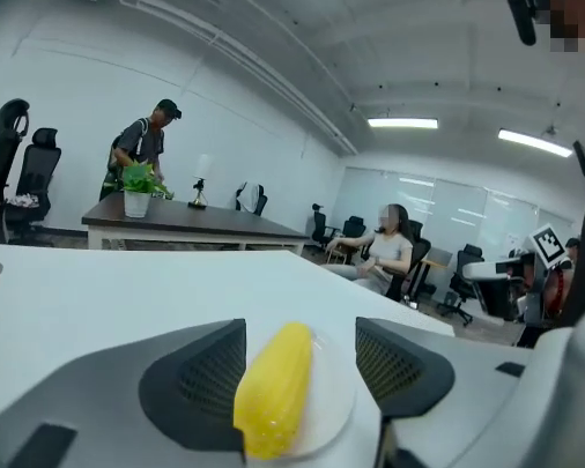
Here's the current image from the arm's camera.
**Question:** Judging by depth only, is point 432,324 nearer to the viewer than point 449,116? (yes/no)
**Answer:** Yes

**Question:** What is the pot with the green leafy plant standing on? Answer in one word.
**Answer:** Table

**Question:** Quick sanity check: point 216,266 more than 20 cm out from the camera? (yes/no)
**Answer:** Yes

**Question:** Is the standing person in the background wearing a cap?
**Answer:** Yes, the standing person is wearing a dark cap.

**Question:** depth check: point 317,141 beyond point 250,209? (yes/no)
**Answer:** Yes

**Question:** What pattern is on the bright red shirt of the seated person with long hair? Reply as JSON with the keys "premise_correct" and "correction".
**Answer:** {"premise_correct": false, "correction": "The seated person with long hair is wearing a light-coloured top, not a bright red shirt."}

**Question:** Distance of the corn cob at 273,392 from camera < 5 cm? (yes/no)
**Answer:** No

